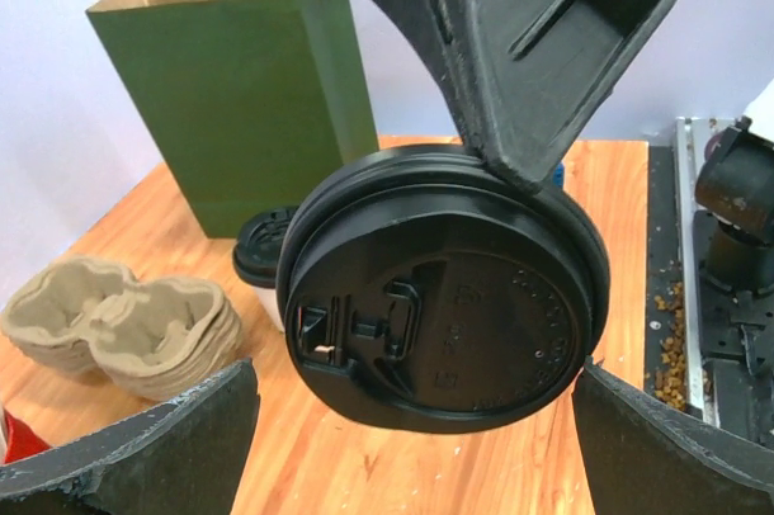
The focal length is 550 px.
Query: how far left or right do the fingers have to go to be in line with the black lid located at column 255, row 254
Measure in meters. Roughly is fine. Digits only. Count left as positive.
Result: 0.14
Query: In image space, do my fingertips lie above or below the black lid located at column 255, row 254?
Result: below
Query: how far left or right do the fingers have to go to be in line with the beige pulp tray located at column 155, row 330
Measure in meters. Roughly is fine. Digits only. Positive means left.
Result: 0.24
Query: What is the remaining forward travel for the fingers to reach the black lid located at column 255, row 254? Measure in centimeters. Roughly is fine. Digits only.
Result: 24
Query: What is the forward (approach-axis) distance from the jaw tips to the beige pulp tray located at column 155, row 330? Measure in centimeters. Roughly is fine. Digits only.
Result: 22
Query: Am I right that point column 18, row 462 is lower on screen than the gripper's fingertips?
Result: yes
